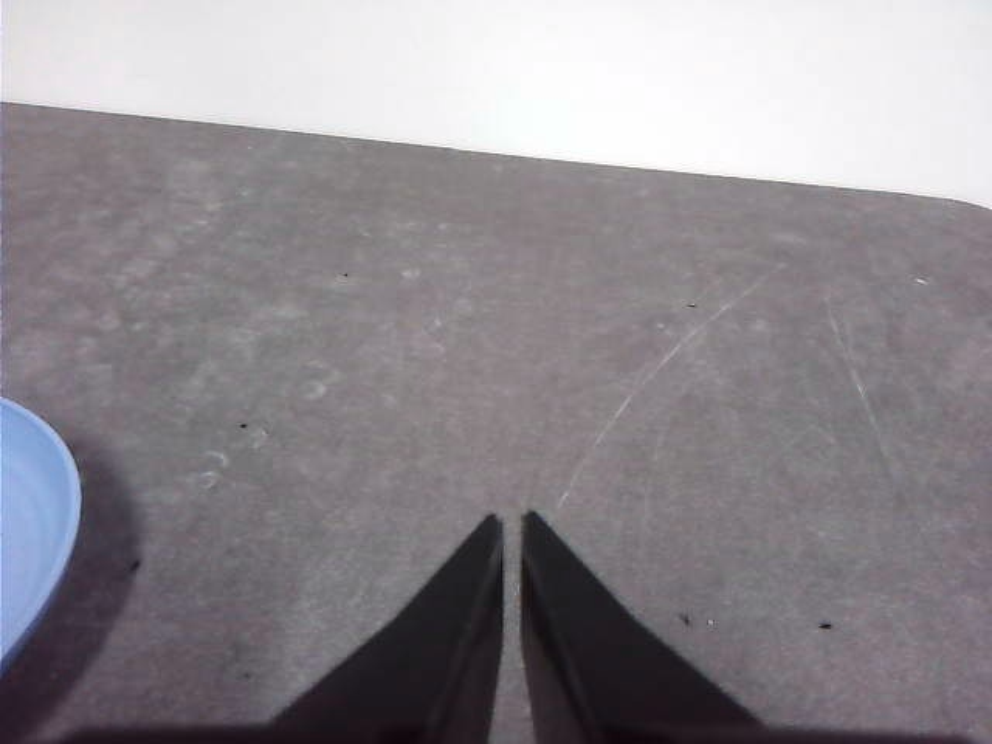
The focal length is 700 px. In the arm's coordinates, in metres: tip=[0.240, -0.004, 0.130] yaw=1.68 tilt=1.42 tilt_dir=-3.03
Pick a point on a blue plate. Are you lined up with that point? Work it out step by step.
Blue plate: at (30, 529)
Going straight down, the gripper lands: below the image
Error right in the image ≈ -0.167 m
Error up in the image ≈ 0.097 m
Image right, in the arm's axes = (cos(yaw), sin(yaw)) = (cos(1.68), sin(1.68)) = (-0.109, 0.994)
Image up, in the arm's axes = (-sin(yaw), cos(yaw)) = (-0.994, -0.109)
Move = error right * image right + error up * image up = -0.167 * (-0.109, 0.994) + 0.097 * (-0.994, -0.109) = (-0.078, -0.177) m
Goal = tip + move = (0.240, -0.004) + (-0.078, -0.177) = (0.162, -0.181) m
Distance to move = sqrt((-0.078)^2 + (-0.177)^2) = 0.193 m
Lined up (within 0.02 m)? 0.193 >= 0.02, so no
